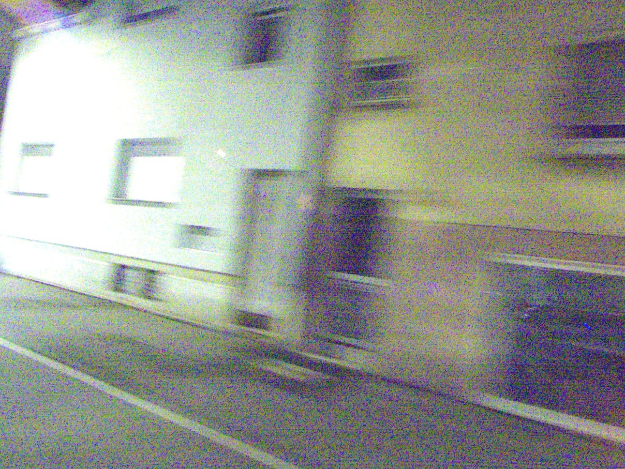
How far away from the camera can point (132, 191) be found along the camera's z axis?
30.7 ft

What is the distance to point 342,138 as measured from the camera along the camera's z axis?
6597 millimetres

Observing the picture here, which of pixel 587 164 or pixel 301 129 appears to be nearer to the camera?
pixel 587 164

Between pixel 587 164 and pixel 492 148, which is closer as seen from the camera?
pixel 587 164

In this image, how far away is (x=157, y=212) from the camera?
8476 mm

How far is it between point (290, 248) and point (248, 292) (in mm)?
1240

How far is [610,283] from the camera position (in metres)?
4.58

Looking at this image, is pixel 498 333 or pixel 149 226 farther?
pixel 149 226

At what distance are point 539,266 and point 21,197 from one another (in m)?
11.0

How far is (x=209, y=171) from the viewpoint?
25.7 feet

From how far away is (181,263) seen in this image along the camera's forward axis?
314 inches

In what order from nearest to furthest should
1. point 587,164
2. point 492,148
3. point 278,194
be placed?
1. point 587,164
2. point 492,148
3. point 278,194

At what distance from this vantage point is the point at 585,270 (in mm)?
4708

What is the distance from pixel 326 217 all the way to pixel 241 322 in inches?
86.2

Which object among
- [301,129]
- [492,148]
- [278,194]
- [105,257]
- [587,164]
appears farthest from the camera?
[105,257]

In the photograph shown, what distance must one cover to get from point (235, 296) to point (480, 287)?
147 inches

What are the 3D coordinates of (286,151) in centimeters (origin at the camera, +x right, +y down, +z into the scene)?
(-36, -115, 698)

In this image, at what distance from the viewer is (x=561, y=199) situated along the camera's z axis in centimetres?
498

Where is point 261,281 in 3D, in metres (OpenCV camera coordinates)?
(-0.77, 0.71, 7.40)

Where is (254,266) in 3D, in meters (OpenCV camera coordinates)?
(-0.87, 0.48, 7.36)

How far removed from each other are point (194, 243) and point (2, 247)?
6459 millimetres

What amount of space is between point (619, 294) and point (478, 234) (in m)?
1.53

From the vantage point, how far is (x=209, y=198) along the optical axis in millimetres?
7776
